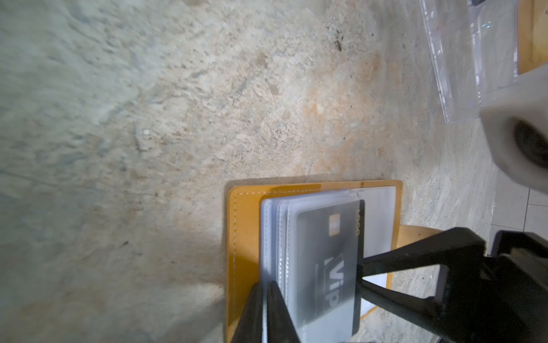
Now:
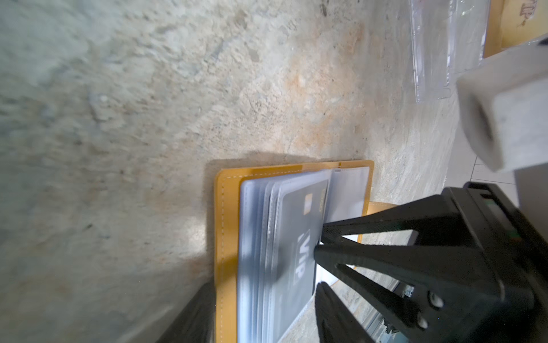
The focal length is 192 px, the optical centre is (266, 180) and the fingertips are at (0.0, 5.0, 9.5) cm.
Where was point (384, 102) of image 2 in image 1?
[408, 124]
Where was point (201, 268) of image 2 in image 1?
[222, 291]
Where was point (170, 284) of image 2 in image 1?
[192, 306]
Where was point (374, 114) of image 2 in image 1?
[398, 136]
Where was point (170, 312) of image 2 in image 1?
[191, 334]
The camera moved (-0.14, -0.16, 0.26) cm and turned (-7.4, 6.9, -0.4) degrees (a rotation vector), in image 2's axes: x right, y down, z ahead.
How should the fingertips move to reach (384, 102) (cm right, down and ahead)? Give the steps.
Match in image 1: (408, 124)
Lens distortion: small
With the camera's turn undone = (408, 124) rotated by (7.4, -6.9, 0.4) degrees = (381, 102)
Parallax in x = 381 - 384 = -3 px, too small to triangulate
Depth ≈ 17.8 cm
Right of the camera ≈ 11.0 cm
Down from the camera ≈ -6.8 cm
From the fingertips = (right, down, depth) - fingertips = (11.0, -6.8, 17.8) - (0.0, 5.0, 9.5) = (11.0, -11.8, 8.3) cm
Between the fingers? no
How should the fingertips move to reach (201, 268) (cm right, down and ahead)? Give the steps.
Match in image 1: (222, 291)
Lens distortion: small
With the camera's turn undone = (222, 291) rotated by (7.4, -6.9, 0.4) degrees = (200, 263)
Parallax in y = 263 - 268 = -5 px, too small to triangulate
Depth ≈ 8.6 cm
Right of the camera ≈ -2.9 cm
Down from the camera ≈ 3.7 cm
From the fingertips = (right, down, depth) - fingertips = (-2.9, 3.7, 8.6) - (0.0, 5.0, 9.5) = (-2.9, -1.3, -0.9) cm
Between the fingers? maybe
